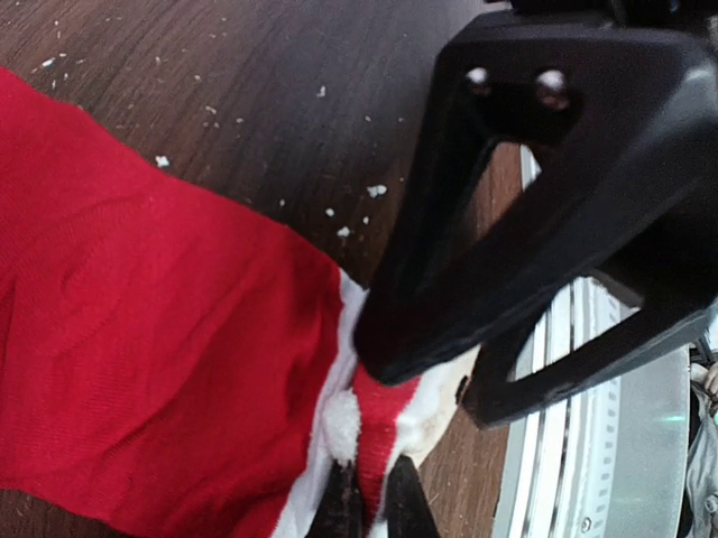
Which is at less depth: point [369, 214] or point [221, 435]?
point [221, 435]
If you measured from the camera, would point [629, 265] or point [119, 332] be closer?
point [119, 332]
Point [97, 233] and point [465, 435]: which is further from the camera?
point [465, 435]
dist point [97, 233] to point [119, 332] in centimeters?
2.2
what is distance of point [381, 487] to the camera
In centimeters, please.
7.9
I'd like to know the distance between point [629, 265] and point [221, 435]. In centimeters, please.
11.7
